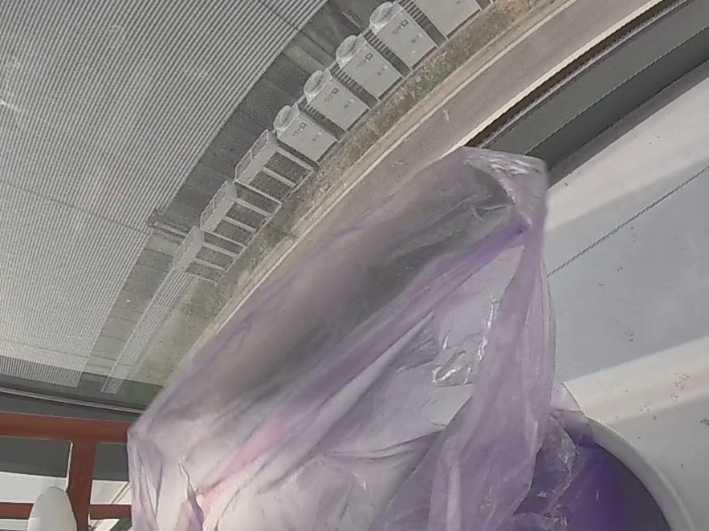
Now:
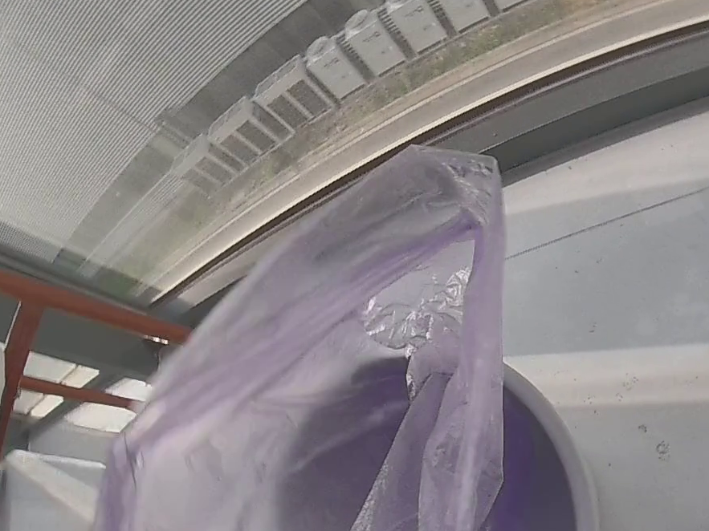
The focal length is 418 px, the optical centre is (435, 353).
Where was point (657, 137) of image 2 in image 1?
[641, 130]
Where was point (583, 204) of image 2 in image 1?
[587, 214]
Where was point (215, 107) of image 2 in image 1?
[201, 198]
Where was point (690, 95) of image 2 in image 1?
[661, 81]
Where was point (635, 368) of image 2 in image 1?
[682, 364]
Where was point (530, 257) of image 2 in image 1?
[549, 279]
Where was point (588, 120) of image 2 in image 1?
[571, 131]
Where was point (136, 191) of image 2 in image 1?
[144, 300]
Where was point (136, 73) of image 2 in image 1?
[120, 186]
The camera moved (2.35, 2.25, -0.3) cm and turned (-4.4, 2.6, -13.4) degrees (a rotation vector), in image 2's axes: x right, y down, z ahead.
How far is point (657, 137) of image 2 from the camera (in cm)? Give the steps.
In image 1: (641, 130)
Lens distortion: too large to triangulate
Estimated depth ≈ 46.2 cm
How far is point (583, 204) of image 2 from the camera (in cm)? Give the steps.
In image 1: (587, 214)
Lens distortion: too large to triangulate
Estimated depth ≈ 48.9 cm
